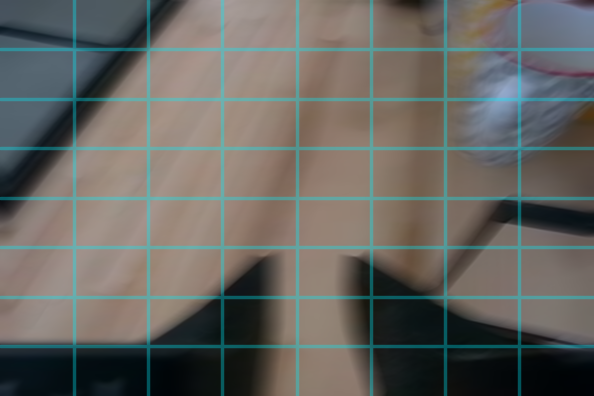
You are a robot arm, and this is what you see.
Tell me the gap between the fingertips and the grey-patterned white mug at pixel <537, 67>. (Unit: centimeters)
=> about 22.3 cm
